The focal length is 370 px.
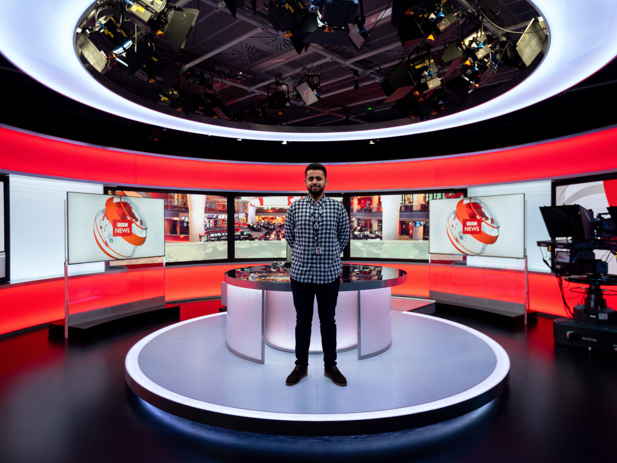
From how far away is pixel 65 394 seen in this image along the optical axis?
10.0 feet

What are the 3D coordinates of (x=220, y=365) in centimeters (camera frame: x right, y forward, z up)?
(-75, 318, -115)

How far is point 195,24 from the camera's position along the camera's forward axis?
15.3 feet

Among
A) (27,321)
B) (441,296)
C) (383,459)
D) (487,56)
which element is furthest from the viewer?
(441,296)

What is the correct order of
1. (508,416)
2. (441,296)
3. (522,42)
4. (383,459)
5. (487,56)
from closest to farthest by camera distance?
(383,459) < (508,416) < (522,42) < (487,56) < (441,296)

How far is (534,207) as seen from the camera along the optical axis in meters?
5.94

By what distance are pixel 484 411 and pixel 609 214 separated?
11.3 ft

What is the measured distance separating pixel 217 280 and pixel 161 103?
346cm

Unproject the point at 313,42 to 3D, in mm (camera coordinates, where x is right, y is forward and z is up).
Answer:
(43, 3479, 1777)

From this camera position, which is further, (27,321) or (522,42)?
(27,321)

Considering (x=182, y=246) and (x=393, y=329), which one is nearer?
(x=393, y=329)

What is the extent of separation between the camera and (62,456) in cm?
221

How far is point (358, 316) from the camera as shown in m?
3.22

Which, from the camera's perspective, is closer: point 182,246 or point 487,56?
point 487,56

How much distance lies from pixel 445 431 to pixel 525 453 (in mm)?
458

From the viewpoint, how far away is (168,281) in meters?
6.84

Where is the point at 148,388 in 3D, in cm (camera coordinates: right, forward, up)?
(-117, 273, -116)

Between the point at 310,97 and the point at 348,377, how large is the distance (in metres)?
3.97

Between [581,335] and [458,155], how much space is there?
353cm

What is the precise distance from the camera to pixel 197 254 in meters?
7.20

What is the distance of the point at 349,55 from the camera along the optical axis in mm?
5271

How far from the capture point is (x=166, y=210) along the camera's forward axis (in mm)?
6900

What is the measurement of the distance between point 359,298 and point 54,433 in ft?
7.74
